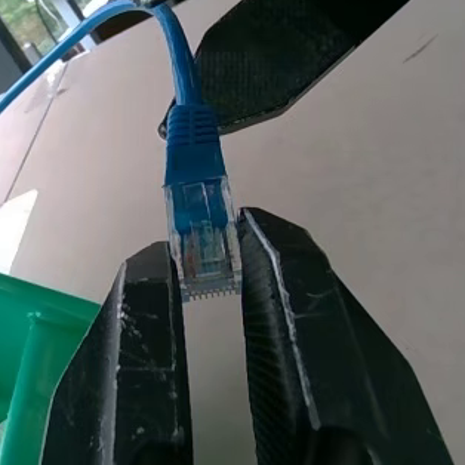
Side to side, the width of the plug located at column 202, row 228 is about 1.1 centimeters.
